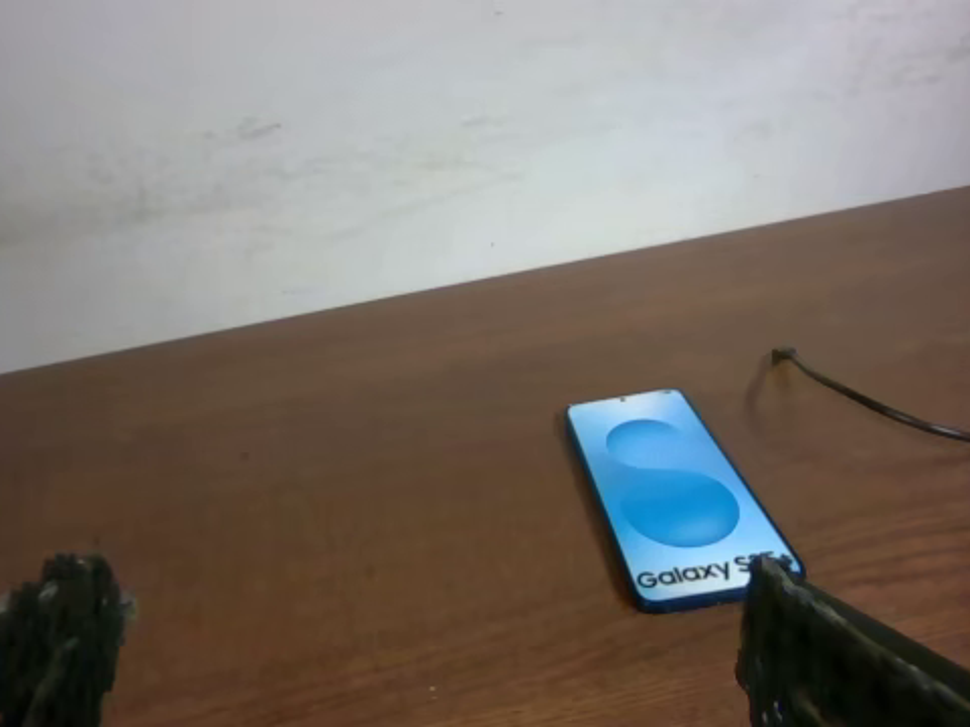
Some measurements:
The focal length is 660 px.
> I need to know whether the phone at <692, 526> is less than 0.15 metres from the hand's fingertips. Return JSON.
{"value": false}
